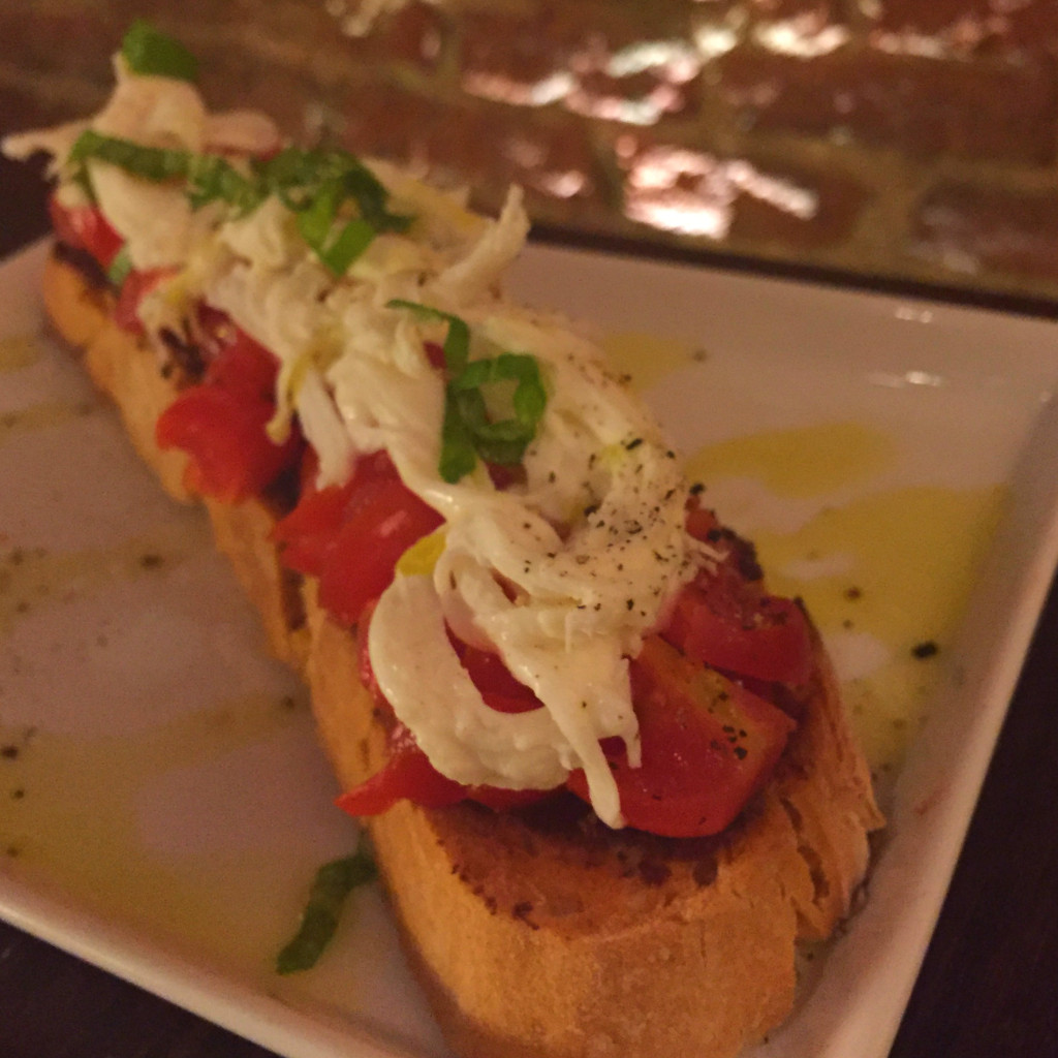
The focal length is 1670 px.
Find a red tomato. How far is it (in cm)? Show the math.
Position in the image: (692, 746)
Endpoints: (671, 835), (711, 670)
Apparent size = √((711 − 671)² + (835 − 670)²) = 170 px
Real size ≈ 2.0 cm
Distance = focal length × real size / apparent size = 1670 × 2.0 / 170 = 19.6 cm
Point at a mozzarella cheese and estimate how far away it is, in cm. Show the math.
Position in the image: (385, 394)
Endpoints: (121, 66), (633, 764)
Apparent size = √((633 − 121)² + (764 − 66)²) = 866 px
Real size ≈ 11.2 cm
Distance = focal length × real size / apparent size = 1670 × 11.2 / 866 = 21.6 cm
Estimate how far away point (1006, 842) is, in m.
0.215
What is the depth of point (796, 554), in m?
0.262
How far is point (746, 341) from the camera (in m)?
0.306
